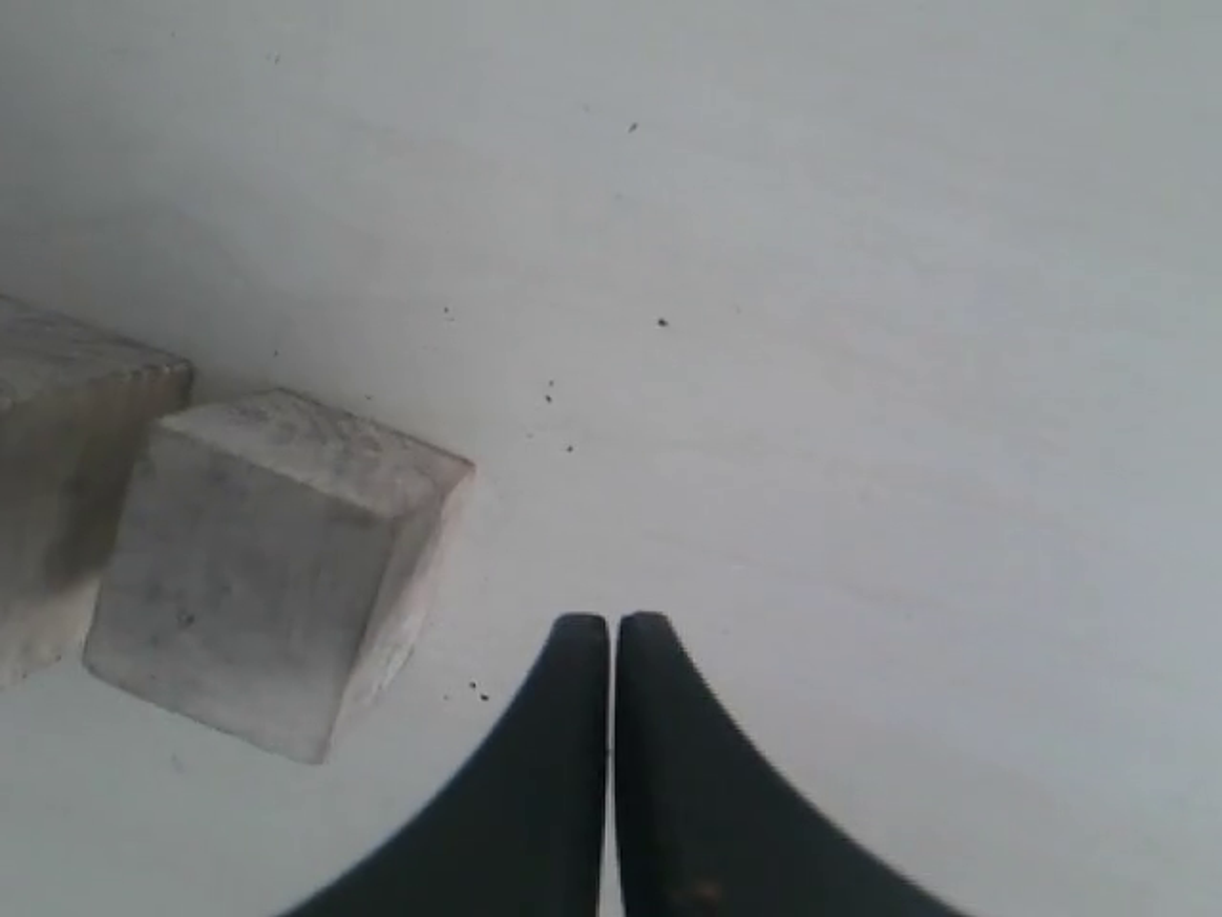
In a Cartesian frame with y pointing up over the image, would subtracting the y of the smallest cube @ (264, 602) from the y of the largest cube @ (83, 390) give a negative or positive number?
positive
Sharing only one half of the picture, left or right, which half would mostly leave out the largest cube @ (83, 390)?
right
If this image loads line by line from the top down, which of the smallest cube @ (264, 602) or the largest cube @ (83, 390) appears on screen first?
the largest cube
